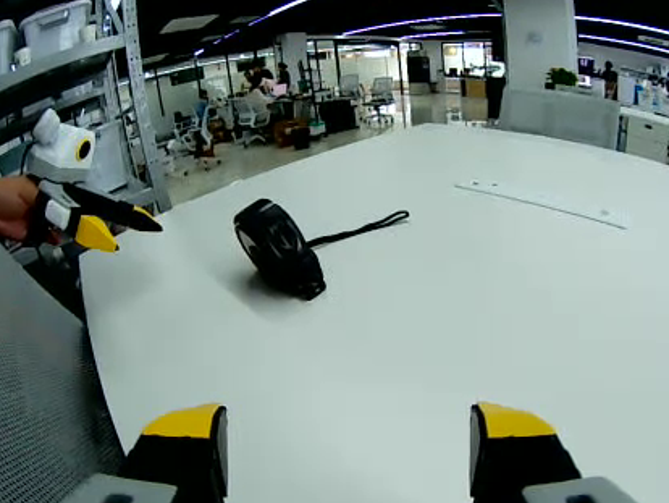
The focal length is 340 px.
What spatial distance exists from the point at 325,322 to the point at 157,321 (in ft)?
0.61

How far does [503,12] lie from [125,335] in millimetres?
5677

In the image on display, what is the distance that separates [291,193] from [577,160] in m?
0.66

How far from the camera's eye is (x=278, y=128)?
14.879ft

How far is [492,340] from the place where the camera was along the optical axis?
0.25 metres

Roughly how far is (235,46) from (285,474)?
6610mm

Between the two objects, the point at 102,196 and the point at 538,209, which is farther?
the point at 538,209

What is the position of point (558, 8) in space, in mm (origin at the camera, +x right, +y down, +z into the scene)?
(3132, -3478, 3137)

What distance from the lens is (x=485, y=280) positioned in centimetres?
31.6

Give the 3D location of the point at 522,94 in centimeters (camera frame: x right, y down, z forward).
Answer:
(64.8, -54.8, 96.5)

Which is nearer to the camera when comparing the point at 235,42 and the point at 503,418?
the point at 503,418

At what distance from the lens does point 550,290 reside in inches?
11.19

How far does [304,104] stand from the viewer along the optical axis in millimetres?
4816

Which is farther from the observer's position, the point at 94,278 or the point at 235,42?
the point at 235,42

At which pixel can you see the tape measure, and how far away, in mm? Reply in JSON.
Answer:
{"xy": [278, 246], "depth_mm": 319}

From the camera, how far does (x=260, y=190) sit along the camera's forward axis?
0.67 m

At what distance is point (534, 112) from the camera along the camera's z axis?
940 millimetres

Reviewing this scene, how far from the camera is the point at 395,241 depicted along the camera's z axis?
0.41 m
